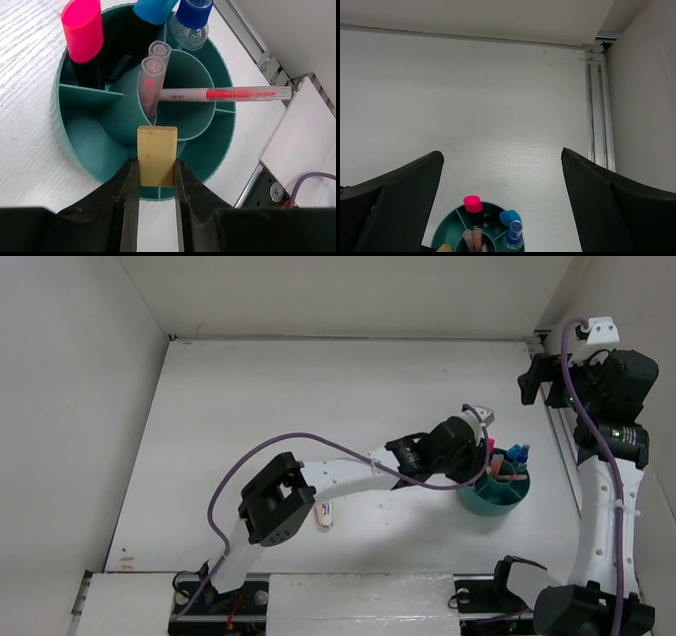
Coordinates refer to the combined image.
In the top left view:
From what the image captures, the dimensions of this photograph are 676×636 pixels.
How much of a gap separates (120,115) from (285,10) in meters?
0.346

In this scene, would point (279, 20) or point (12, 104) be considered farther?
point (279, 20)

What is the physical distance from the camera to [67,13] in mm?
130

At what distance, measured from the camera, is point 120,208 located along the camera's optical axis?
3.34 inches

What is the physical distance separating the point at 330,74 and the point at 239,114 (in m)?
0.208

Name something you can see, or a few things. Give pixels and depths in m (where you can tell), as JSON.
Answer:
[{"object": "clear blue-capped bottle", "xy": [193, 11]}, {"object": "tan eraser", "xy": [158, 152], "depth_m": 0.139}, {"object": "pink-capped highlighter", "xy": [82, 28], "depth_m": 0.133}]

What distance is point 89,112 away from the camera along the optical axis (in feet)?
0.753

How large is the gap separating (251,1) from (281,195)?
0.308 m

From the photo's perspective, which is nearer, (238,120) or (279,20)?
(238,120)

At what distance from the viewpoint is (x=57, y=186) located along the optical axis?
0.234 m

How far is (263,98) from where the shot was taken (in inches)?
6.21

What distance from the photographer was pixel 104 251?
0.064m

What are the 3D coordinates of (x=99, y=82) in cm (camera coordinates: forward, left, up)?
(18.3, 5.0, 3.2)

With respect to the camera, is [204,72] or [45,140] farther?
[45,140]

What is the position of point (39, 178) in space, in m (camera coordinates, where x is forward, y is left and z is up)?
(0.227, 0.118, -0.048)

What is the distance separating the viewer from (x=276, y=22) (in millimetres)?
410

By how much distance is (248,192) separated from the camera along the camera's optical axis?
353 millimetres
